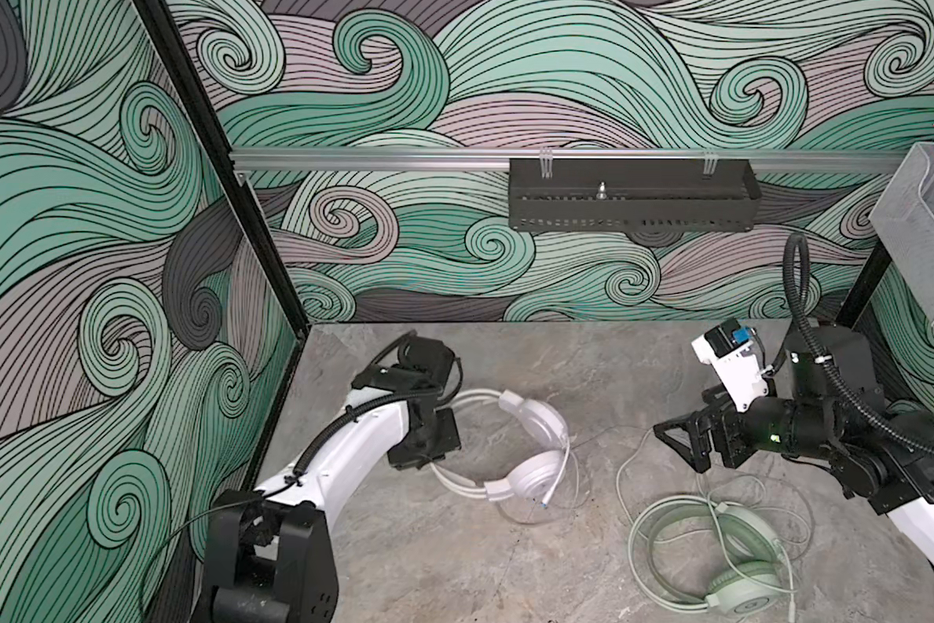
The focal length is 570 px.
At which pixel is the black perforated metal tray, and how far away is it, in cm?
(596, 195), 93.0 cm
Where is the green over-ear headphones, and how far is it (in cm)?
(748, 585), 77.8 cm
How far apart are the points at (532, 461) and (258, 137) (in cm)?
72.0
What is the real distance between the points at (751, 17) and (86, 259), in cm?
95.4
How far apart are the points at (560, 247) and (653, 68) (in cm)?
36.3
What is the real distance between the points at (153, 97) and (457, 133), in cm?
44.2
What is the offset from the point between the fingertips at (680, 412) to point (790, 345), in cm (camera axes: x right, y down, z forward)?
6.1, -7.3, -17.1
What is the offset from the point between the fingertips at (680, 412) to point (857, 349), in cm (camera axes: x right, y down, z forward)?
10.4, -6.8, -20.3
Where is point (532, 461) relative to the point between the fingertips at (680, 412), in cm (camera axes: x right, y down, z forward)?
-18.3, 8.1, 13.3
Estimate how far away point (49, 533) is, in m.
0.651
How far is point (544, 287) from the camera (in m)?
1.213
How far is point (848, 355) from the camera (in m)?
0.489
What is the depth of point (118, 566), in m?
0.753
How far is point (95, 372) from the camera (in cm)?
71.7
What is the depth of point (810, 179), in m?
1.037
